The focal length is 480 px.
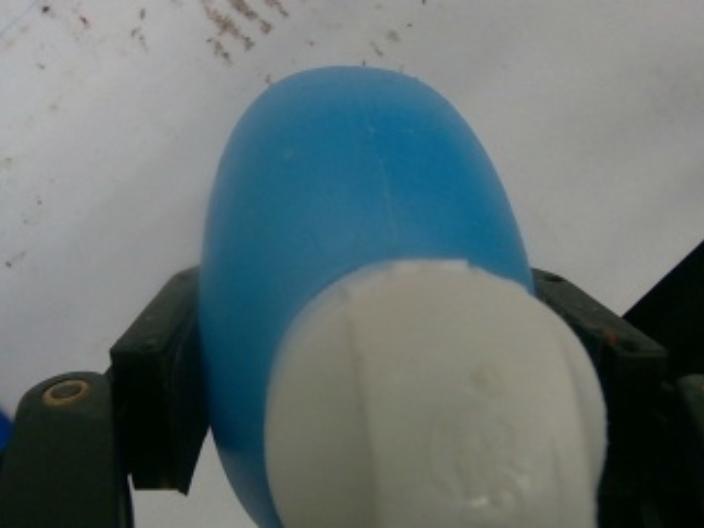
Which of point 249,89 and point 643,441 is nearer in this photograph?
point 643,441

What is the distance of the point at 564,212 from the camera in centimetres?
25.0

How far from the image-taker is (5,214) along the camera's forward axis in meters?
0.21

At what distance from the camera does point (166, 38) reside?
0.696 feet

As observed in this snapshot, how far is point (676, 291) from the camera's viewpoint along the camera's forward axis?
36.1cm

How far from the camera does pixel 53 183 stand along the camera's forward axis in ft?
0.68

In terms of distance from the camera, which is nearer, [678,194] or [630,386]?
[630,386]

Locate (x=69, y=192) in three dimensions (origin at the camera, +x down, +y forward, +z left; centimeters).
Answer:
(-3.3, 21.0, 13.0)

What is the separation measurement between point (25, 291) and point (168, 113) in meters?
0.11

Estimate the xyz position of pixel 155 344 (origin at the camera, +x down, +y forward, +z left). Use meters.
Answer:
(0.012, 0.069, 0.030)

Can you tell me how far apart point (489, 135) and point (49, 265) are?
219 millimetres

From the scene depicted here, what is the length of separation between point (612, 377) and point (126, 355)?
0.240 feet

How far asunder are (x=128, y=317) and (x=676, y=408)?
0.696ft

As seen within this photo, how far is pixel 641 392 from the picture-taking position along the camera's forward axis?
0.07 m

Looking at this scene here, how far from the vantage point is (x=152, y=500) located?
226 mm

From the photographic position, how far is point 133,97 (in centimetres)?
21.2

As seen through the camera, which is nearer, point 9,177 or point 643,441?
point 643,441

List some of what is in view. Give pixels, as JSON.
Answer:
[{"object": "bottle", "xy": [357, 199]}, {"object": "white cap", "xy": [434, 397]}]
